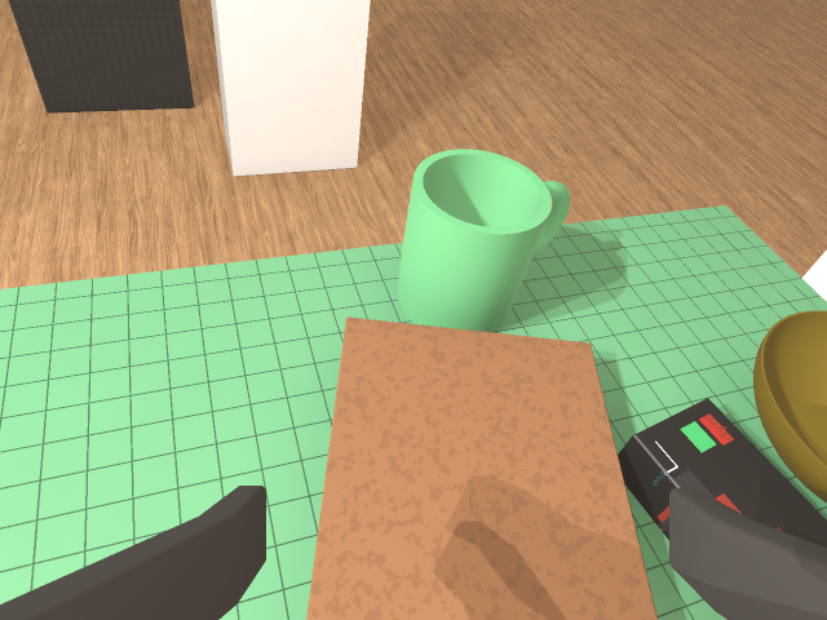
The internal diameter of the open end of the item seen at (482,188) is 6.2 cm.
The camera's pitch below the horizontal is 46 degrees.
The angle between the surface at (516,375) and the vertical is 90 degrees.
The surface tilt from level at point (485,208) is 89 degrees.
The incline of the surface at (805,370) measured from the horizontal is 45 degrees.
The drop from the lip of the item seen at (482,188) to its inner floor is 7.4 cm.
